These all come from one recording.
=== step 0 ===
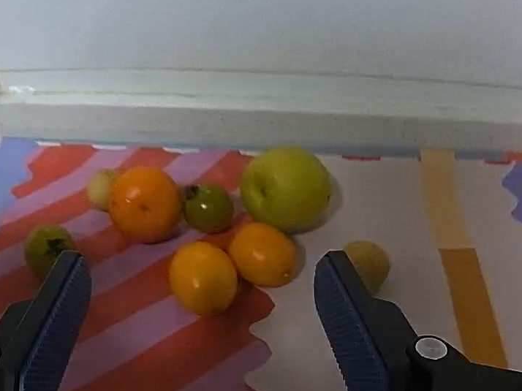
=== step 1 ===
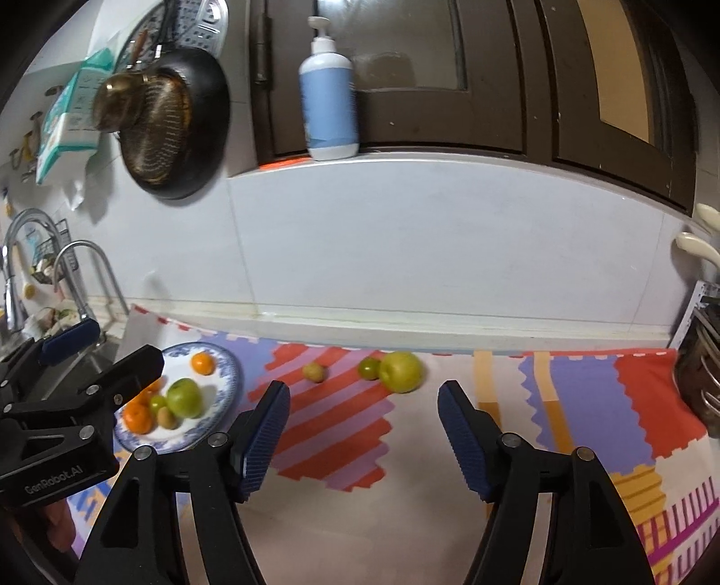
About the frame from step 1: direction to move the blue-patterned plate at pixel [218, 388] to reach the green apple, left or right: right
